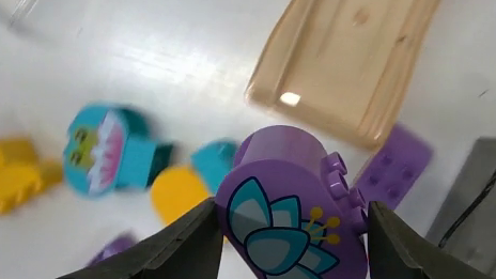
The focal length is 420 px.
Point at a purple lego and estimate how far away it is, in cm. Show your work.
Position in the image: (291, 214)
Edge pixels: (244, 258), (345, 183)
Apparent size = sqrt((345 - 244)^2 + (258 - 183)^2) = 126 px
Actual size ≈ 4.2 cm
Distance = focal length * actual size / apparent size = 420 * 4.2 / 126 = 14.0 cm
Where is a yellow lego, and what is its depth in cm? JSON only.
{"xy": [3, 171], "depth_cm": 27.6}
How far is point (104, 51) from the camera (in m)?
0.297
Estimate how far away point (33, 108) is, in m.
0.303
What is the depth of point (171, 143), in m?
0.298
